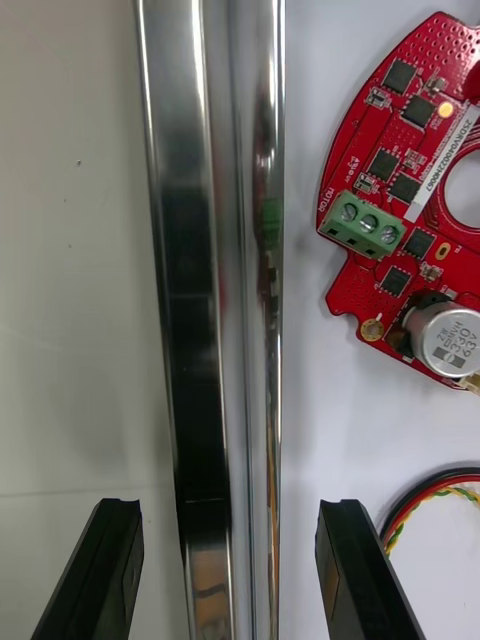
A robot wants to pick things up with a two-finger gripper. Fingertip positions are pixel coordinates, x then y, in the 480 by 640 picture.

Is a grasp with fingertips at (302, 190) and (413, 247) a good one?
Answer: Yes

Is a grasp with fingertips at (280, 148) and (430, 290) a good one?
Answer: No

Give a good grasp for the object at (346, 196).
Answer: [[319, 286], [392, 162]]

